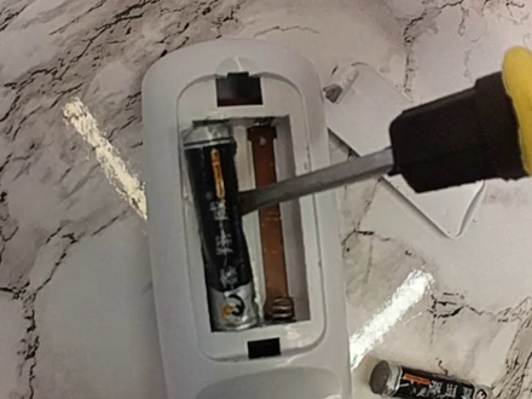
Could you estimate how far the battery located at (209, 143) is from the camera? 85 millimeters, roughly.
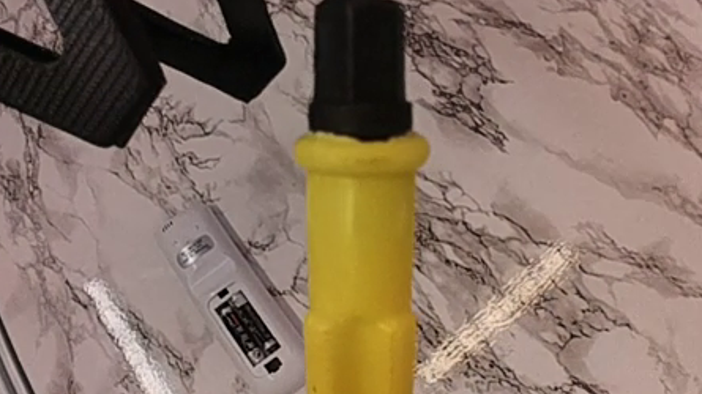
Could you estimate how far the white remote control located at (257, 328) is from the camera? 322 millimeters, roughly.
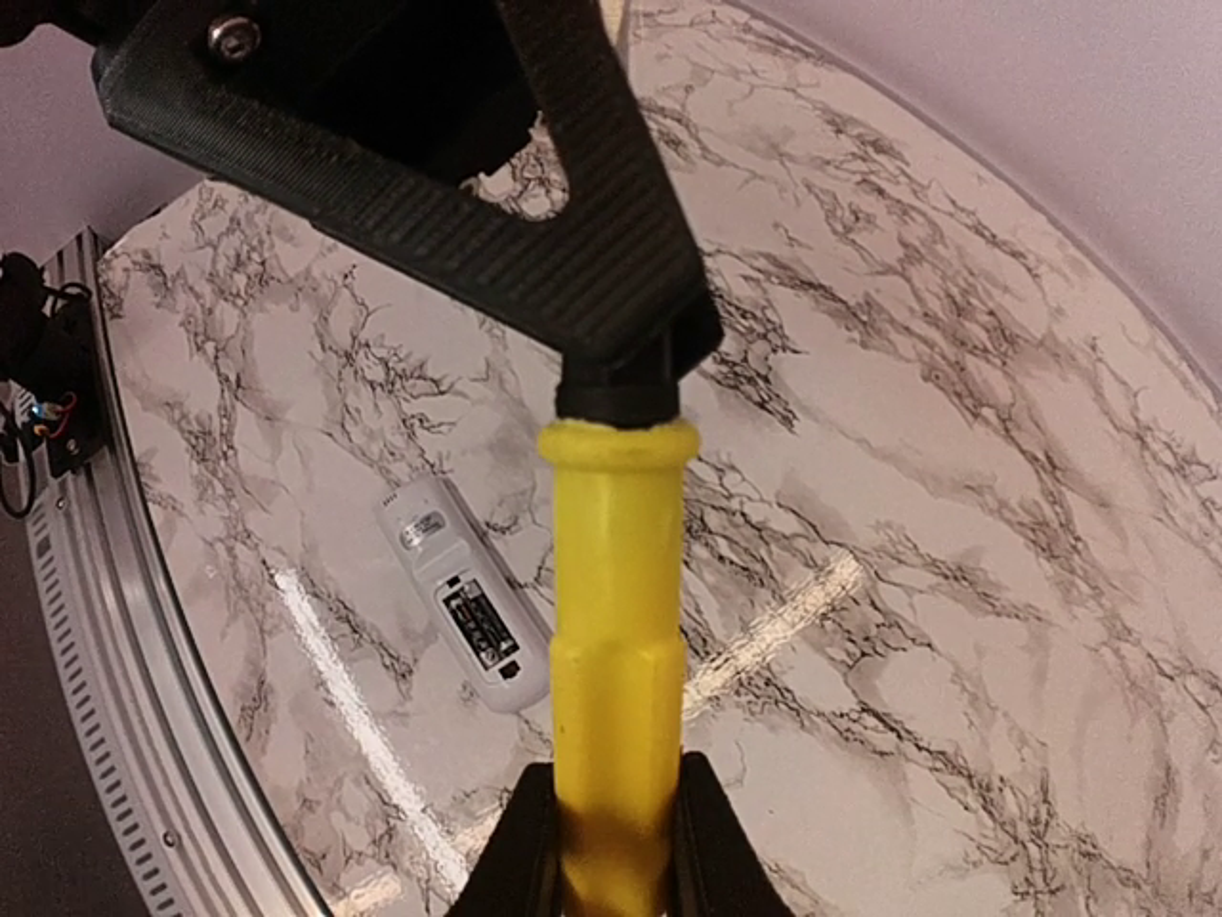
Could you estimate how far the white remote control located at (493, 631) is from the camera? 328 millimeters, roughly.
